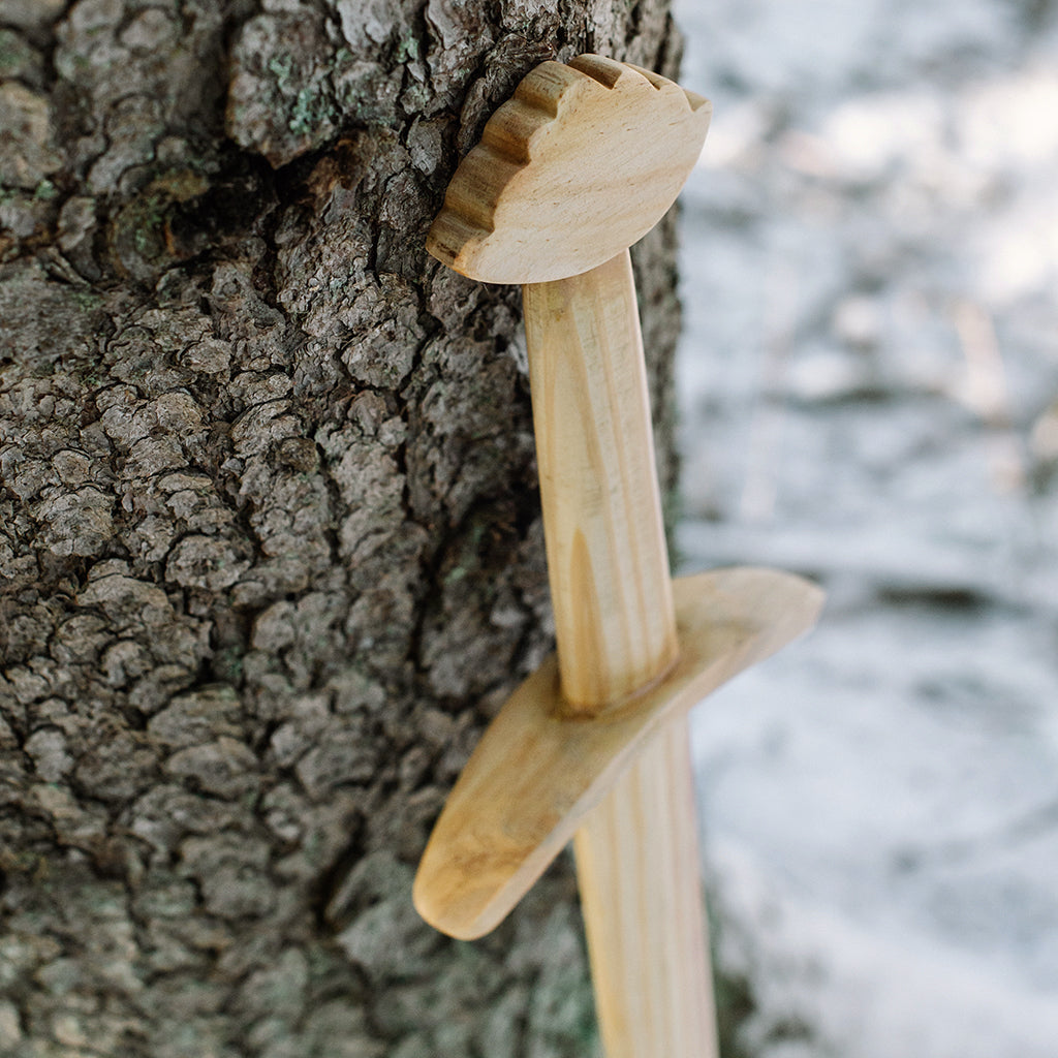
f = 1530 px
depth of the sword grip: 37.0 cm
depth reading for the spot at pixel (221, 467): 37.3 cm
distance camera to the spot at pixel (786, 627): 41.7 cm
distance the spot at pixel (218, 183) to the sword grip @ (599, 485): 11.3 cm
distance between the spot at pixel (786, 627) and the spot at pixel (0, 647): 20.6 cm
